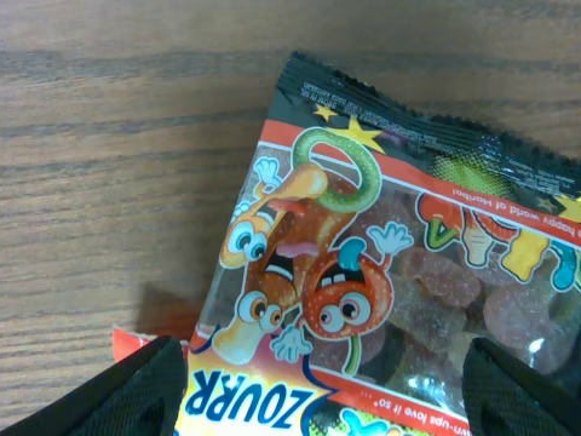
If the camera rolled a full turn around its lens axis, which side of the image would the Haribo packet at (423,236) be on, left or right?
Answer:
right
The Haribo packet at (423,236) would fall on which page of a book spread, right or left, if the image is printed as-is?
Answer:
right
